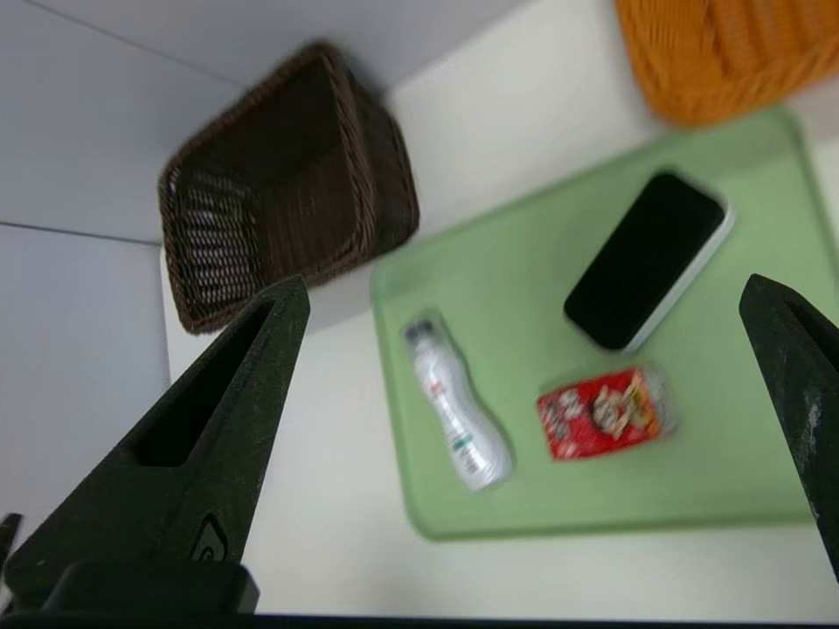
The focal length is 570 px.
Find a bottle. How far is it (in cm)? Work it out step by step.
Location: (474, 442)
Endpoints: (412, 321), (493, 483)
Apparent size = sqrt((493 - 412)^2 + (483 - 321)^2) = 181 px
Real size ≈ 15.2 cm
Depth = focal length * real size / apparent size = 570 * 15.2 / 181 = 47.9 cm
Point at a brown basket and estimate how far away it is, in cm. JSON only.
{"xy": [288, 202], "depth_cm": 64.5}
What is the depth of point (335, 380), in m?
0.599
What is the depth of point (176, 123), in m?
0.560
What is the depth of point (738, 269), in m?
0.377
